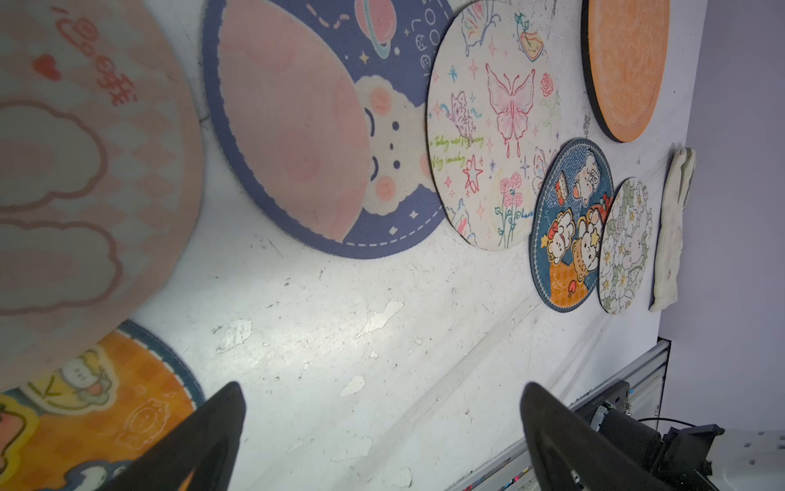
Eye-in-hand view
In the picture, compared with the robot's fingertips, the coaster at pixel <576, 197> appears higher.
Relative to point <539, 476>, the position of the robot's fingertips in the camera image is higher.
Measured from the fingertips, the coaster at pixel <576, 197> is 0.312 m away.
